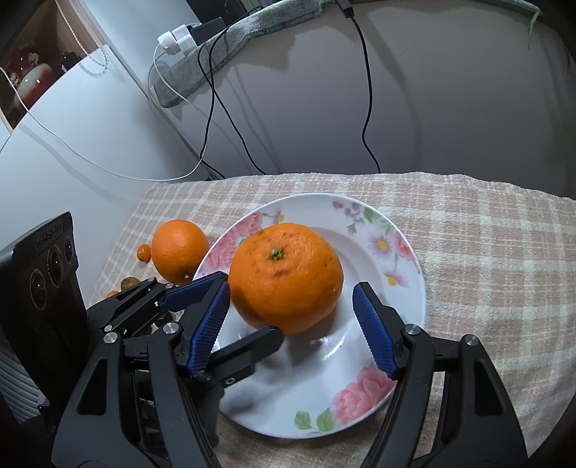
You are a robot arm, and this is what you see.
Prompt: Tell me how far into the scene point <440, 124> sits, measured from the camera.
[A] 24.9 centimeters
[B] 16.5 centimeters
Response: A

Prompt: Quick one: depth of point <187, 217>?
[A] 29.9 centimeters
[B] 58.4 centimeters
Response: A

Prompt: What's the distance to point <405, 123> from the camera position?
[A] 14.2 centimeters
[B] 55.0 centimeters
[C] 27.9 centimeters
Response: C

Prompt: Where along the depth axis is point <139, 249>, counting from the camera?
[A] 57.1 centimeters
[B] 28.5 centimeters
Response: B

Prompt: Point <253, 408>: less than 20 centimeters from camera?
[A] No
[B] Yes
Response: B

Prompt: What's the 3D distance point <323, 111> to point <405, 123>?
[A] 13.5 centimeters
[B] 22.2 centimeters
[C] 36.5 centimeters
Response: A

